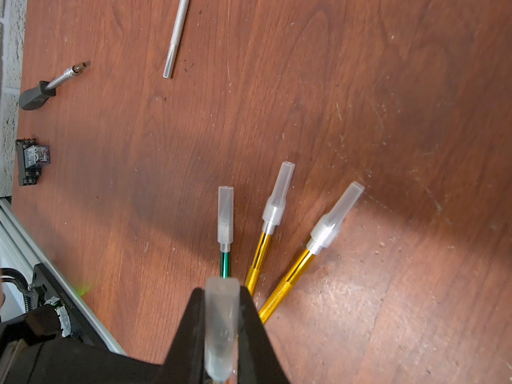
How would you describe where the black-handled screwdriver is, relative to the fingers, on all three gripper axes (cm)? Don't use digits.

Twenty-eight centimetres to the left / zero centimetres up / thirty centimetres forward.

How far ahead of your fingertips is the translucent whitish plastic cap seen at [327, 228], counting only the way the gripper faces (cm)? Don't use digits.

Five centimetres.

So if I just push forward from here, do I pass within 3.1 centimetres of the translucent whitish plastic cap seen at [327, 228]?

No.

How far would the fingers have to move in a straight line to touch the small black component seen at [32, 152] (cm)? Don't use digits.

Forty centimetres.

